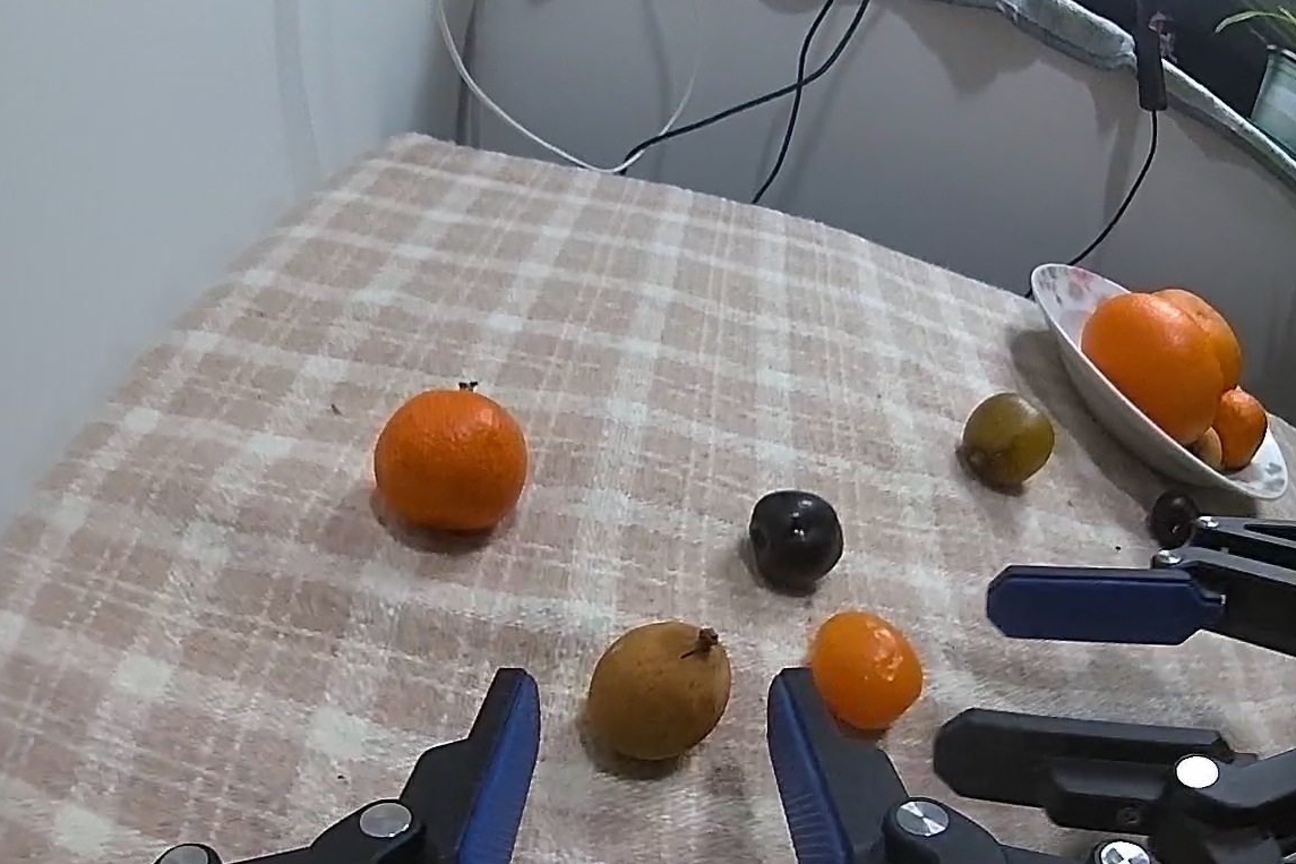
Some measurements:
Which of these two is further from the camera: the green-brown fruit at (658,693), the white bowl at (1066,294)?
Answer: The white bowl is deeper.
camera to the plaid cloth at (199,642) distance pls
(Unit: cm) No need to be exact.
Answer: I'd estimate 13 centimetres.
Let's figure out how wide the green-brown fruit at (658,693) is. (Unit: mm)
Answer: My estimate is 26 millimetres.
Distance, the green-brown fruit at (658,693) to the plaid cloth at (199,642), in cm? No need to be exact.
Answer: It comes to 10 centimetres.
